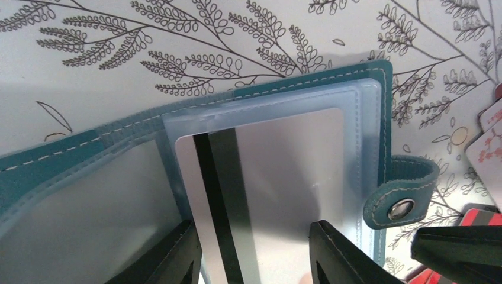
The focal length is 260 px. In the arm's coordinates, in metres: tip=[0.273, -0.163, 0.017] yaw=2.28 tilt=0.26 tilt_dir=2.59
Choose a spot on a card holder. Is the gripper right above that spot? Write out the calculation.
Card holder: at (41, 170)
Where the gripper would land: (257, 233)
Gap right in the picture: about -0.065 m
Gap up in the picture: about 0.033 m
Picture right, in the arm's axes = (cos(yaw), sin(yaw)) = (cos(2.28), sin(2.28)) = (-0.651, 0.759)
Picture up, in the arm's axes = (-sin(yaw), cos(yaw)) = (-0.759, -0.651)
Move = gap right * picture right + gap up * picture up = -0.065 * (-0.651, 0.759) + 0.033 * (-0.759, -0.651) = (0.017, -0.071) m
Target = tip + move = (0.273, -0.163) + (0.017, -0.071) = (0.290, -0.234) m
Length of the move = sqrt(0.017^2 + (-0.071)^2) = 0.073 m
Lined up (within 0.02 m)? 0.073 >= 0.02, so no
